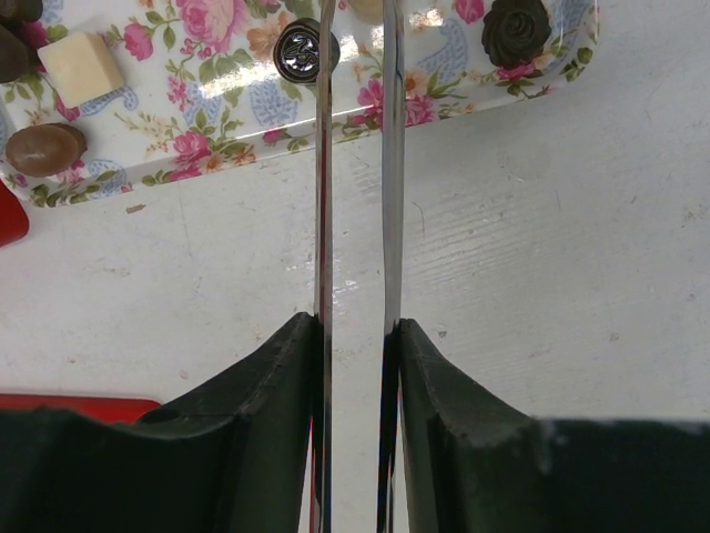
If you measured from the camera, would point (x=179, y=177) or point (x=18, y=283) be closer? point (x=179, y=177)
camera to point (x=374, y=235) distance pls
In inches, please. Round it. 10 inches
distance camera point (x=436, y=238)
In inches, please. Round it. 10 inches
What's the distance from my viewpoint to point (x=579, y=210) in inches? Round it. 9 inches
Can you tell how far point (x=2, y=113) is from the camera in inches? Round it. 10 inches
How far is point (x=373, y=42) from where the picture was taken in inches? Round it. 9 inches
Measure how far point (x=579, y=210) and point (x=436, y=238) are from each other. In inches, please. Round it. 3 inches
